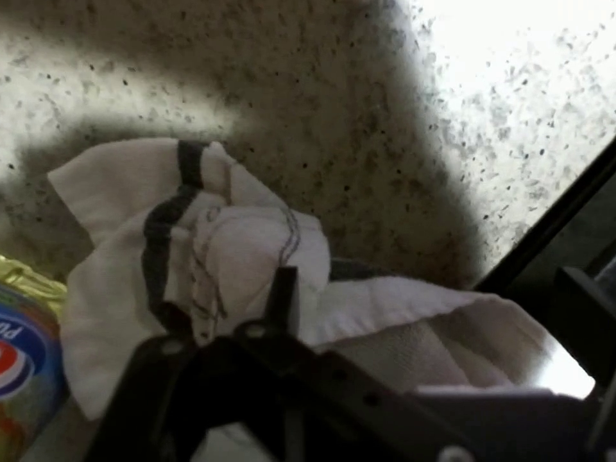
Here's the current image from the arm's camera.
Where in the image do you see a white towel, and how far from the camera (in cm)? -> 255,246, 18.0 centimetres
